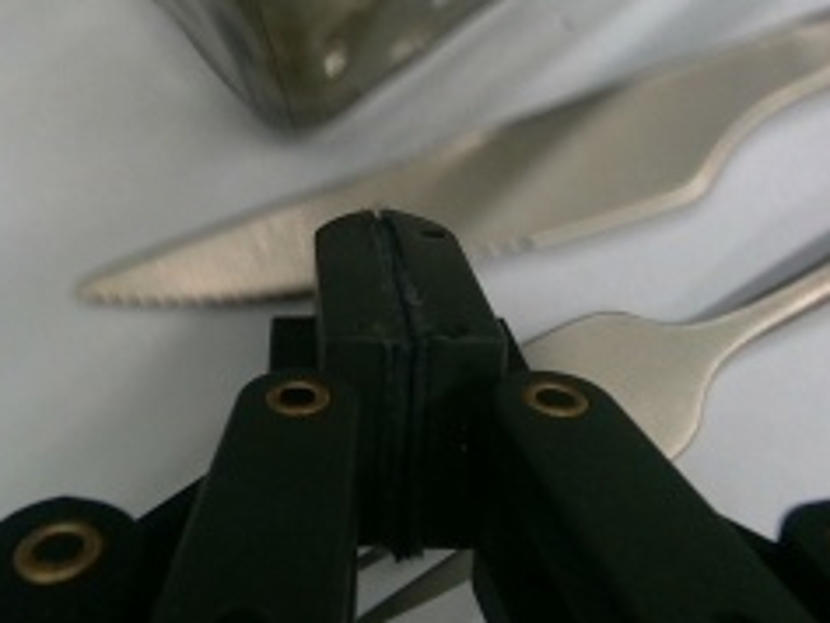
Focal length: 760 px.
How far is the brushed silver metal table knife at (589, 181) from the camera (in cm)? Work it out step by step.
True span ≈ 2.0 cm
Opposite edges: (563, 105), (605, 224)
Span in the image = √((605 - 563)² + (224 - 105)²) = 126 px
Depth = focal length · true span / span in the image = 760 · 2.0 / 126 = 12.1 cm
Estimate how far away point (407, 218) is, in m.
0.10
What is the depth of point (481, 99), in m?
0.13
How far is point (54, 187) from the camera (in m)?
0.14
